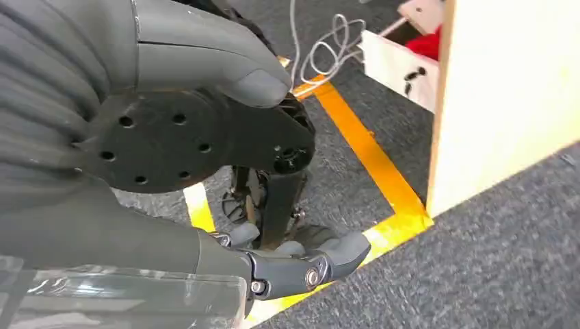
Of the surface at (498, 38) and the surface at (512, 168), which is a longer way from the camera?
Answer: The surface at (512, 168).
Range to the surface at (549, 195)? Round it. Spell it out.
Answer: Fifty-four centimetres.
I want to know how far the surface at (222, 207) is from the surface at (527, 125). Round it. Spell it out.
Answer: Sixty-five centimetres.
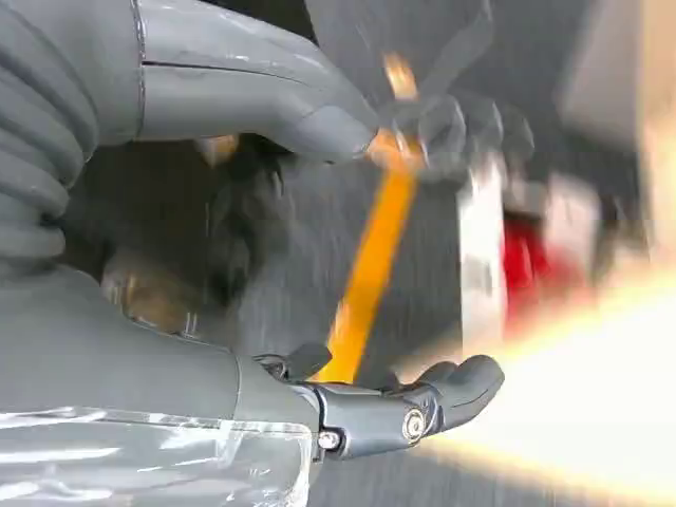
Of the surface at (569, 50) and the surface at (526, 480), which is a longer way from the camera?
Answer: The surface at (569, 50).
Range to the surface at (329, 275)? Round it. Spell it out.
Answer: Eighty-one centimetres.
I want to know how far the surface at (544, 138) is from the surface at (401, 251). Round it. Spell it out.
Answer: Forty-five centimetres.
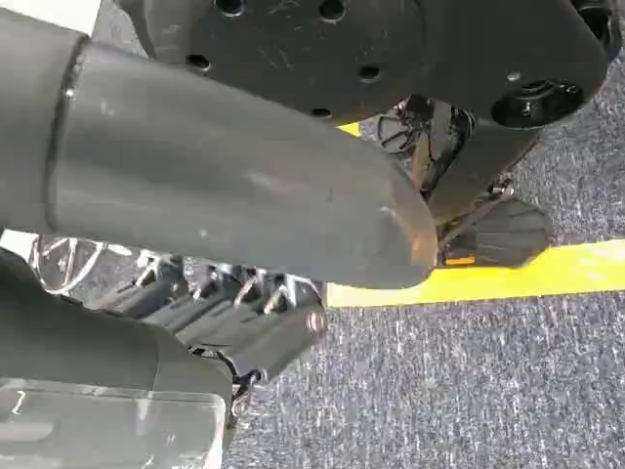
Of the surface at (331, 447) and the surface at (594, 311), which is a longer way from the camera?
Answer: The surface at (331, 447).
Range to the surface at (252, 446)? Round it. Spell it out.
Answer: Sixty-five centimetres.
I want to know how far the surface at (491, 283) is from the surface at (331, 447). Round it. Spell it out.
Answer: Thirty-one centimetres.
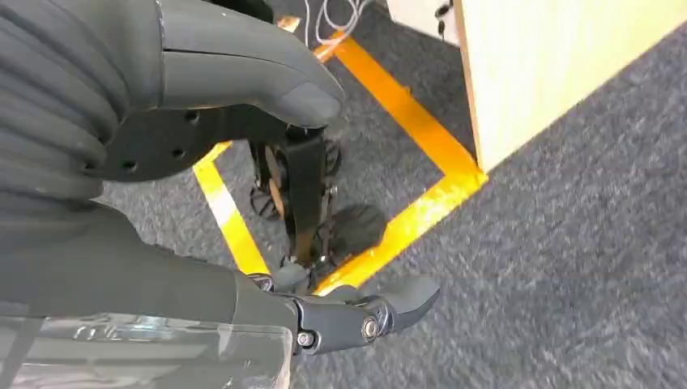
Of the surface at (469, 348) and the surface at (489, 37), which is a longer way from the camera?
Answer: The surface at (469, 348).
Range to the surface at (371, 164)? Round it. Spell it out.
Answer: Seventy-two centimetres.
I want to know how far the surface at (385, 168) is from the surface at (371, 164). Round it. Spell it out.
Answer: Three centimetres.
